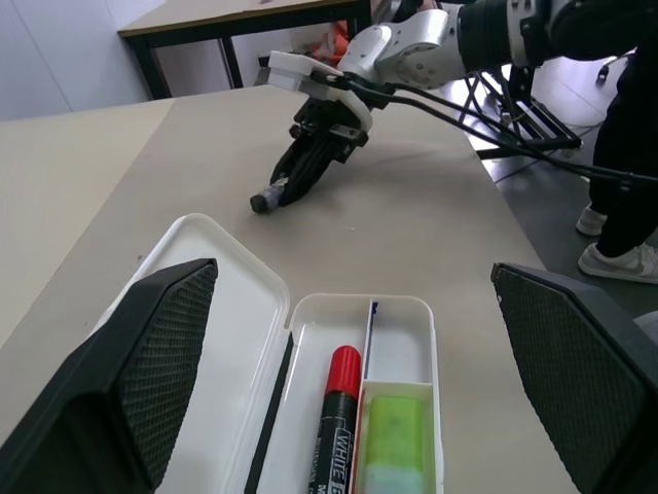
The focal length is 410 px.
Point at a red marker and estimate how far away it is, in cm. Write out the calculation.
Location: (338, 414)
Endpoints: (320, 418), (356, 423)
Span in the image = sqrt((356 - 320)^2 + (423 - 418)^2) = 36 px
Real span: about 1.7 cm
Distance from the camera = focal length * real span / span in the image = 410 * 1.7 / 36 = 19.4 cm
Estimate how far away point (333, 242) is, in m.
0.32
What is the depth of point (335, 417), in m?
0.20
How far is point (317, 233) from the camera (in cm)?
33.5
